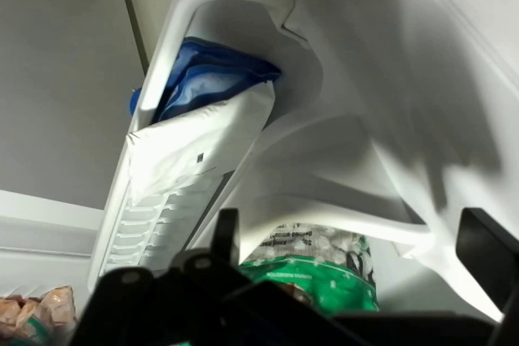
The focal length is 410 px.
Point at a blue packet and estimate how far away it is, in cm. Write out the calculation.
Location: (217, 73)
Opposite edges: (197, 37), (218, 101)
Size in pixels = sqrt((218 - 197)**2 + (101 - 37)**2) = 67 px
Real size ~ 5.6 cm
Depth = focal length * real size / size in pixels = 410 * 5.6 / 67 = 34.3 cm
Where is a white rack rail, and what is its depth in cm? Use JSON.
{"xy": [327, 215], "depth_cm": 18.3}
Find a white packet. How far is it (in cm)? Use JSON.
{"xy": [205, 135], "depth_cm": 35.2}
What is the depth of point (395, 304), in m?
0.31
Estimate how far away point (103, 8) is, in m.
1.12
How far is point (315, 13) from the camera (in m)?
0.29
